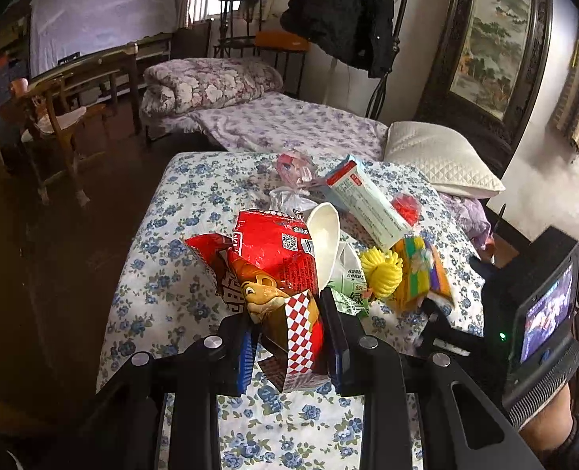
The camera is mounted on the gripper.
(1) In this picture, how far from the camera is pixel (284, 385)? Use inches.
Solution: 3.5in from the camera.
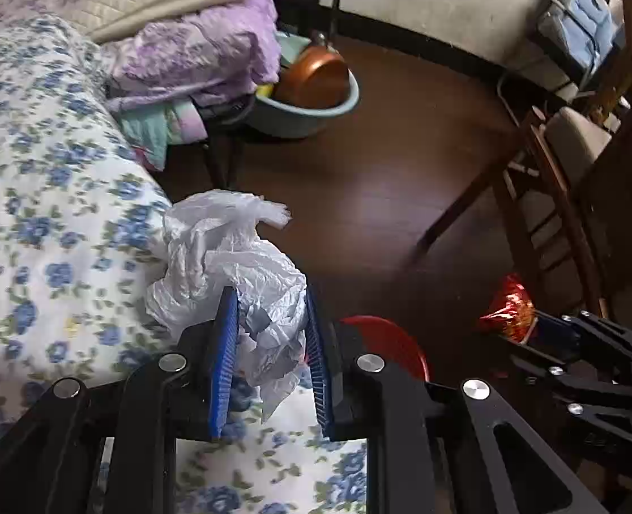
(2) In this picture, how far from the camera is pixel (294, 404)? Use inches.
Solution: 5.5in from the camera.
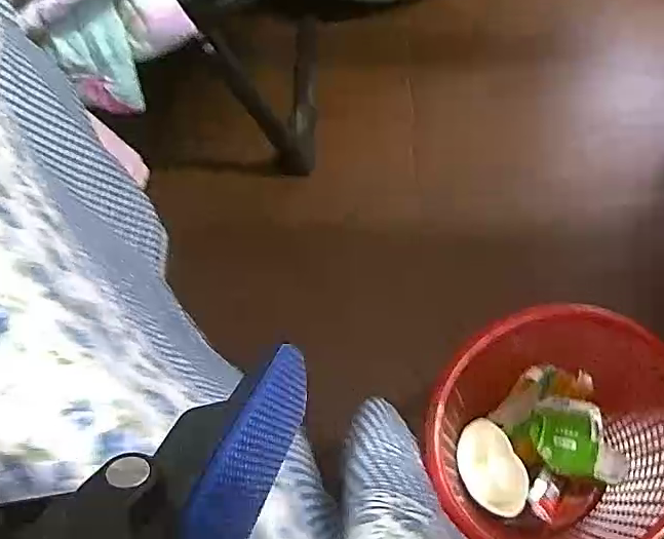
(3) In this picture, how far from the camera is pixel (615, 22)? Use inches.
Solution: 31.4in from the camera.
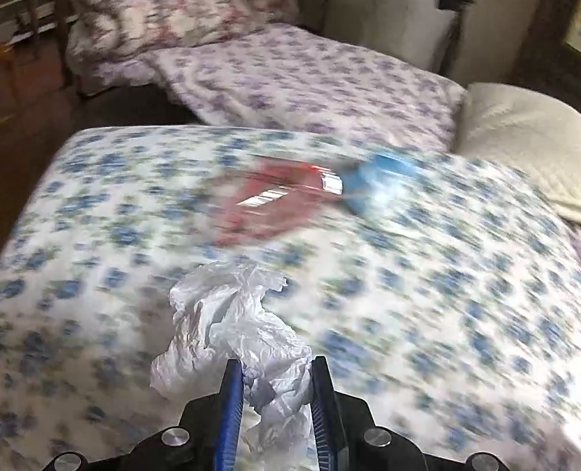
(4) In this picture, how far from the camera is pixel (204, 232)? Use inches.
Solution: 8.5in from the camera.
